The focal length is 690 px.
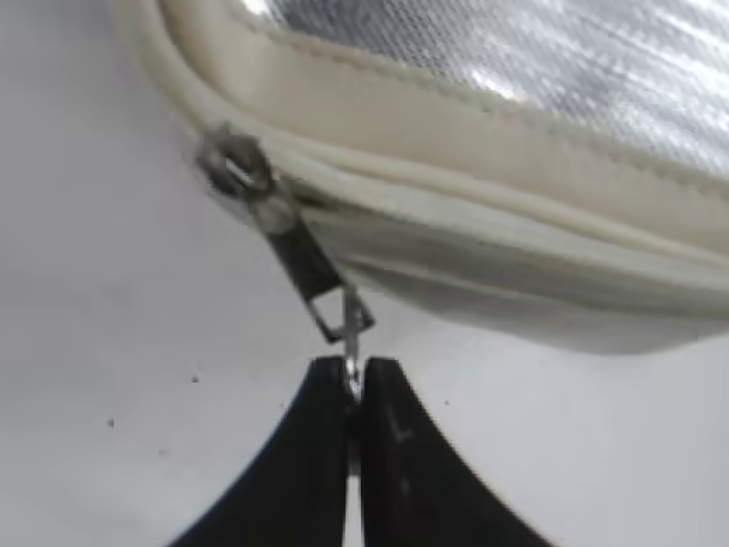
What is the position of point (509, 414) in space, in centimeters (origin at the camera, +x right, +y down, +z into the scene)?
(4.7, 4.6, 23.4)

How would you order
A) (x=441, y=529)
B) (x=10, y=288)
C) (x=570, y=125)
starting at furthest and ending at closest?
(x=10, y=288) → (x=570, y=125) → (x=441, y=529)

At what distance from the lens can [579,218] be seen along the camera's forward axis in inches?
3.76

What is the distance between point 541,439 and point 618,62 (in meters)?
0.160

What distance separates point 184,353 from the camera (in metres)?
0.224

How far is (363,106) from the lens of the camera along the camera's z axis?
9.4cm

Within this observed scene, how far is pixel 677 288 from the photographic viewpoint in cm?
9.7

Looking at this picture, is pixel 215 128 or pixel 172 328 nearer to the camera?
pixel 215 128

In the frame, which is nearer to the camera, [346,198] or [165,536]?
[346,198]

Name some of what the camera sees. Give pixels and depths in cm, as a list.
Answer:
- thin cream zipper (479, 198): 9.4 cm
- small silver slider (242, 166): 8.9 cm

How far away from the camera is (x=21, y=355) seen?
0.721 feet

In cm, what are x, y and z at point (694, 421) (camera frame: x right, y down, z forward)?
(11.0, 4.9, 24.0)

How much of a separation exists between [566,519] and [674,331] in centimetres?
14.0

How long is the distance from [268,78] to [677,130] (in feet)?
0.194

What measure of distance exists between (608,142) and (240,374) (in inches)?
6.16

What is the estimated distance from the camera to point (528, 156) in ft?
0.317

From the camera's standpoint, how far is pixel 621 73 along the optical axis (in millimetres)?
102

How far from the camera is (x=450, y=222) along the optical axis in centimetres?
9.2
